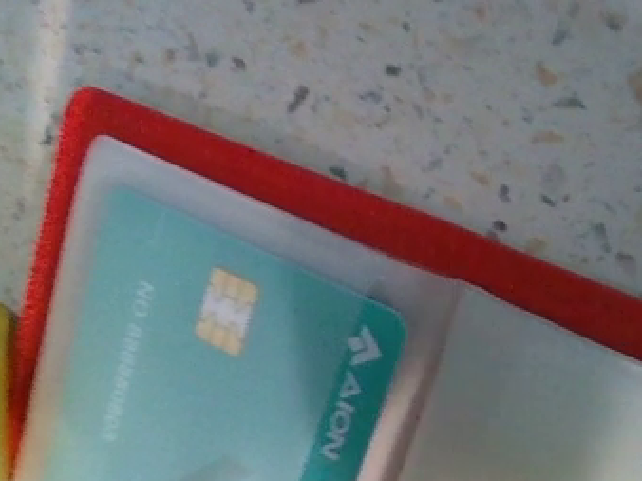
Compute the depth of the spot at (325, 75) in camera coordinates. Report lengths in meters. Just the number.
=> 0.108
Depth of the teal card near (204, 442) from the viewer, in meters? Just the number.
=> 0.108
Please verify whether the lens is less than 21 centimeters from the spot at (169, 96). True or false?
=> True
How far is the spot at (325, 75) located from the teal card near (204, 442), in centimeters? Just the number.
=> 5.6
